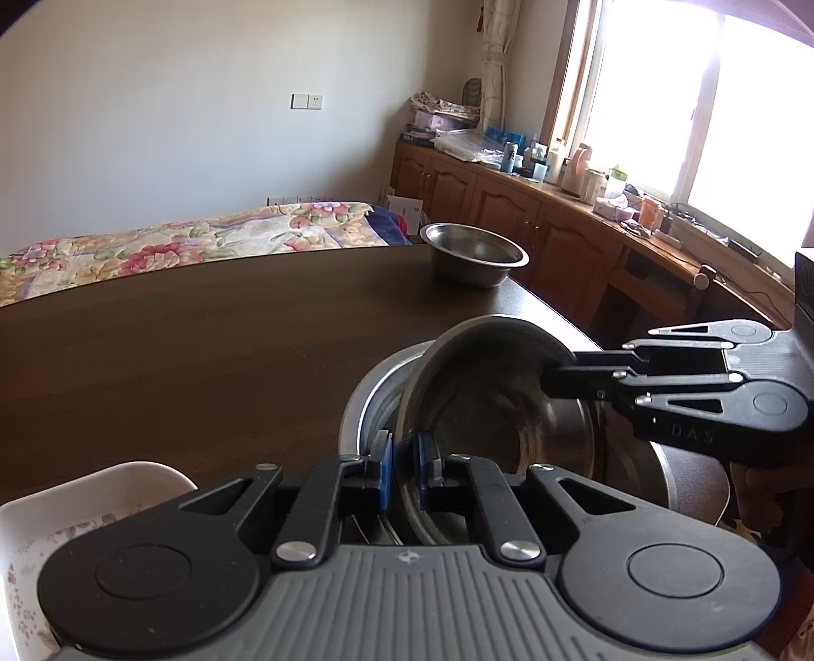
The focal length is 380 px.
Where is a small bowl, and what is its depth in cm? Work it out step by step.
Location: (476, 265)
Opposite edges: (429, 244), (515, 267)
Apparent size = sqrt((515 - 429)**2 + (267 - 244)**2) = 89 px
Real size ~ 10.0 cm
Depth = focal length * real size / apparent size = 380 * 10.0 / 89 = 42.7 cm
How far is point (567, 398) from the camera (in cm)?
18.0
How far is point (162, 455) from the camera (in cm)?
18.5
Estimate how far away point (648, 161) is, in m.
1.329
